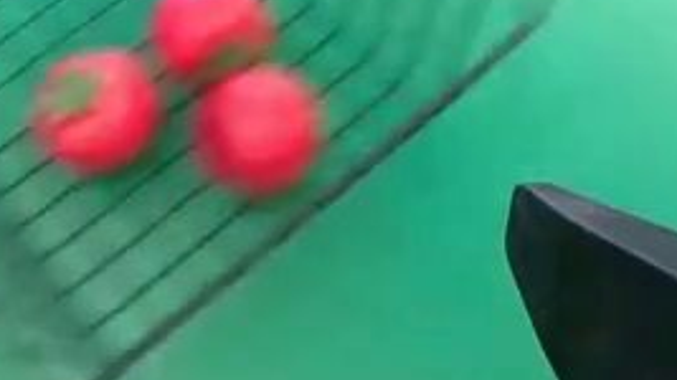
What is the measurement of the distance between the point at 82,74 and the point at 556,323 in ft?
1.213

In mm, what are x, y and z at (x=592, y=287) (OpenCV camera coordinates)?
(27, 10, 101)

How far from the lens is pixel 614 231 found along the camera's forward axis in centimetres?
9.9

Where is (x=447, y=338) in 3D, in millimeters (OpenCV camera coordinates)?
(53, 75, 456)

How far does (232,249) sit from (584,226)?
1.240ft

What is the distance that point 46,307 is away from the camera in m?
0.453

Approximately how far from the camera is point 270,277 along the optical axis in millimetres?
464

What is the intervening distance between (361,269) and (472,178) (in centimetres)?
8.3

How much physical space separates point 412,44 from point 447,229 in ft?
0.390

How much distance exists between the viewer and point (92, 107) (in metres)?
0.425

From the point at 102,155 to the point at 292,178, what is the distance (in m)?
0.103

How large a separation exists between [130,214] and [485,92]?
0.726 feet

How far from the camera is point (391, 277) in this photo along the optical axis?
18.38 inches

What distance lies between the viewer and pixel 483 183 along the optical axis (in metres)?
0.488

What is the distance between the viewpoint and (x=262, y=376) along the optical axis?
44.5 cm

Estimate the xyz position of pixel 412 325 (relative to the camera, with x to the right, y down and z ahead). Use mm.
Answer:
(35, 70, 458)

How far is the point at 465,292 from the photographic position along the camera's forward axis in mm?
465

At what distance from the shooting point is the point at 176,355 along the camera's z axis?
17.56 inches
